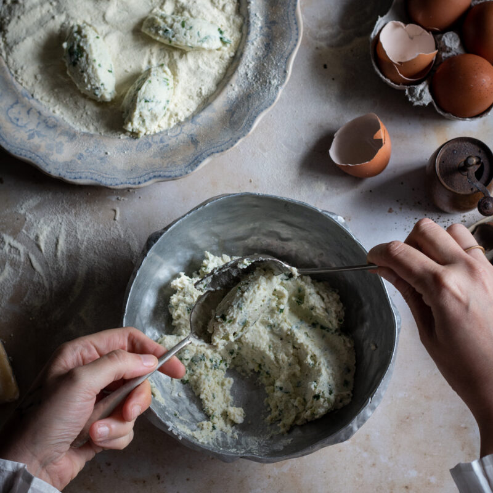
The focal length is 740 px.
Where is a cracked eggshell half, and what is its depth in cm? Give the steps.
Pixel: (362, 146)
Opposite edges: (347, 173), (378, 117)
Size in the image = sqrt((378 - 347)**2 + (173 - 117)**2) = 64 px
Actual size ~ 5.0 cm
Depth = focal length * actual size / size in the image = 740 * 5.0 / 64 = 57.8 cm
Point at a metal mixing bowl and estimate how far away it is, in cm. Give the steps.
Pixel: (297, 249)
Opposite edges: (203, 204), (334, 443)
Size in the image = sqrt((334 - 203)**2 + (443 - 204)**2) = 273 px
Actual size ~ 19.5 cm
Depth = focal length * actual size / size in the image = 740 * 19.5 / 273 = 52.9 cm
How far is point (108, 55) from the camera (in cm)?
56.9
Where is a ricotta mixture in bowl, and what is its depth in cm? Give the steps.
Pixel: (265, 348)
Opposite edges: (172, 322), (354, 370)
Size in the image = sqrt((354 - 172)**2 + (370 - 322)**2) = 188 px
Actual size ~ 13.5 cm
Depth = focal length * actual size / size in the image = 740 * 13.5 / 188 = 53.1 cm
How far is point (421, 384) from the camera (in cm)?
56.9
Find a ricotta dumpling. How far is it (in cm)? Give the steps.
Pixel: (184, 31)
Opposite edges: (143, 23), (230, 41)
Size in the image = sqrt((230 - 143)**2 + (41 - 23)**2) = 89 px
Actual size ~ 6.8 cm
Depth = focal length * actual size / size in the image = 740 * 6.8 / 89 = 56.5 cm
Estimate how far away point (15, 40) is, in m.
0.569
